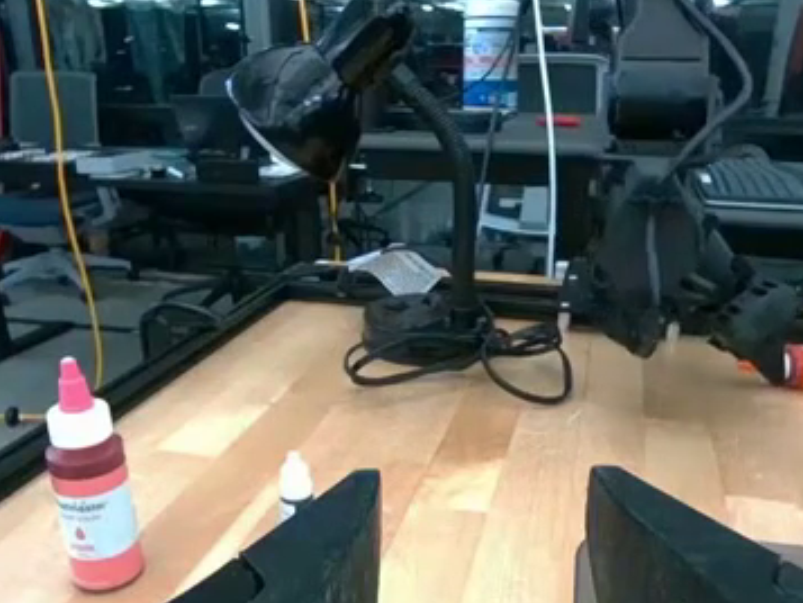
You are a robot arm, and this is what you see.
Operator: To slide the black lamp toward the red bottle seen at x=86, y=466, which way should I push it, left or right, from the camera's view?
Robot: left
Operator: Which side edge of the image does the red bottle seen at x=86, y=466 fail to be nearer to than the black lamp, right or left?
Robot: right
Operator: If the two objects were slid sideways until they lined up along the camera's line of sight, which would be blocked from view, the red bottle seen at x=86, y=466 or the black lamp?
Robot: the black lamp
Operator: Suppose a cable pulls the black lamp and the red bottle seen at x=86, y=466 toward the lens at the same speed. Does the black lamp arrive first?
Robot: no
